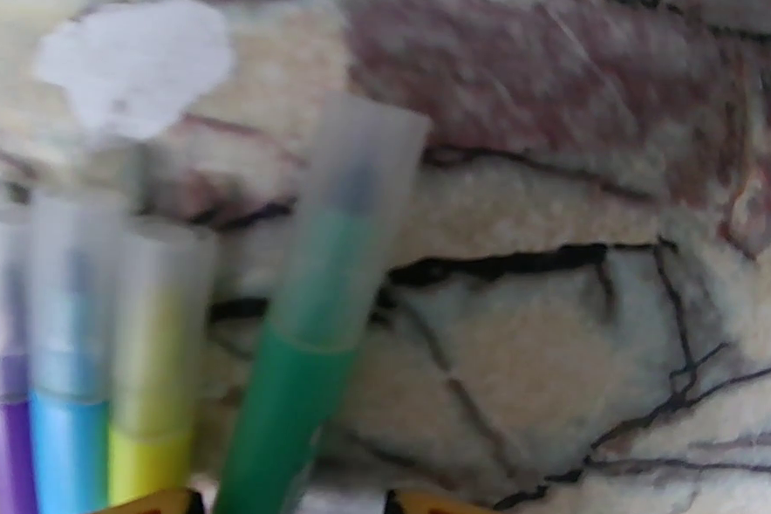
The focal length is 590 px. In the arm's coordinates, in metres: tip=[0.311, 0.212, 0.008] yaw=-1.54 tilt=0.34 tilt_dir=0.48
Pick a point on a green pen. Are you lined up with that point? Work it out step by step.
Green pen: at (284, 392)
Going straight down, the gripper lands at: (311, 471)
Gap right in the image ≈ -0.002 m
Gap up in the image ≈ 0.019 m
Image right, in the arm's axes = (cos(yaw), sin(yaw)) = (cos(-1.54), sin(-1.54)) = (0.031, -1.000)
Image up, in the arm's axes = (-sin(yaw), cos(yaw)) = (1.000, 0.031)
Move = gap right × image right + gap up × image up = -0.002 × (0.031, -1.000) + 0.019 × (1.000, 0.031) = (0.019, 0.003) m
New position = tip + move = (0.311, 0.212) + (0.019, 0.003) = (0.330, 0.215) m
Distance to move = √(0.019² + 0.003²) = 0.019 m
Lined up (within 0.02 m)? 0.019 < 0.02, so yes
